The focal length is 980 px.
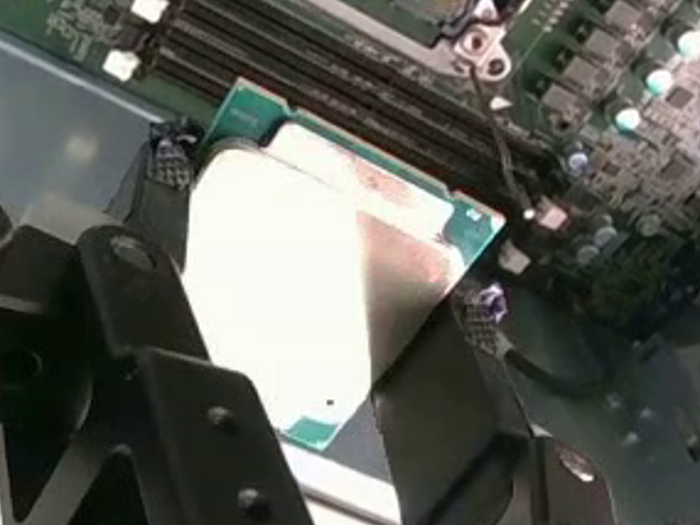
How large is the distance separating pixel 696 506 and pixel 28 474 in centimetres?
22.7

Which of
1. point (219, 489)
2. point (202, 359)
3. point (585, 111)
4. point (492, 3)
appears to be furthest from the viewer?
point (585, 111)

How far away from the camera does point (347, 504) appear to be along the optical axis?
0.691 feet

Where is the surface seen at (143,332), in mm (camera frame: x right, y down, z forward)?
(-22, 7, 101)

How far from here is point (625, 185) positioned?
347 mm

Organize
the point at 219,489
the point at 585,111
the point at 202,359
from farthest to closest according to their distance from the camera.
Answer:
the point at 585,111, the point at 202,359, the point at 219,489

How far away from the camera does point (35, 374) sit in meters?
0.111

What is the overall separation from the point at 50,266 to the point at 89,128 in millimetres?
180

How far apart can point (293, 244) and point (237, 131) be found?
0.020 metres

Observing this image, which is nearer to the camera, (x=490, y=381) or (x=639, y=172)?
(x=490, y=381)

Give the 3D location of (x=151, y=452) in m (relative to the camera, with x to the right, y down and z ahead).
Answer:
(-0.017, 0.017, 0.083)

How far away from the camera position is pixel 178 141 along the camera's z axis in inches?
5.94

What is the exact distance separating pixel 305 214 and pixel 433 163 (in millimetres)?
194

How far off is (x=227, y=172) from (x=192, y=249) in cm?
1.2

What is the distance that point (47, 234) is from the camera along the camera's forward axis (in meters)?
0.117

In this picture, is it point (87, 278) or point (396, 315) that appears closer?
point (87, 278)

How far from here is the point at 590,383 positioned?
0.333m

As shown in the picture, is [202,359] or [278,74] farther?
[278,74]

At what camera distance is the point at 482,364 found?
0.144m

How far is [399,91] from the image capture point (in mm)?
320

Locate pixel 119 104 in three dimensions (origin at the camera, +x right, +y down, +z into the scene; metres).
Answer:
(-0.073, -0.050, 0.306)

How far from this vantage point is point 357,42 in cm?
31.1
